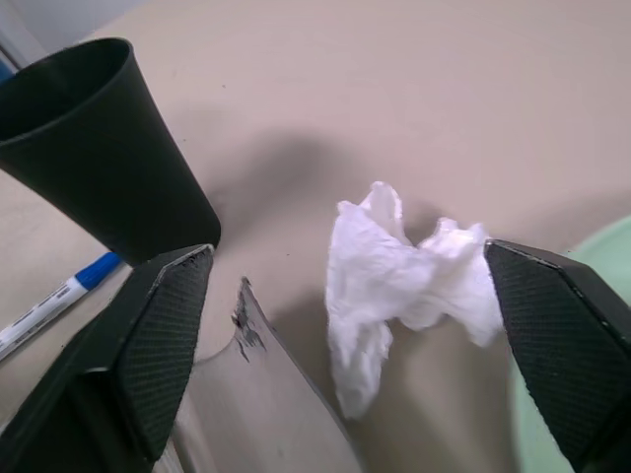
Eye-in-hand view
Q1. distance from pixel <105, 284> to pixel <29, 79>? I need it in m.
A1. 0.120 m

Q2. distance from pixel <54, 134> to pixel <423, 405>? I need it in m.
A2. 0.173 m

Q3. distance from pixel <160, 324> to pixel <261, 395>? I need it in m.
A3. 0.111 m

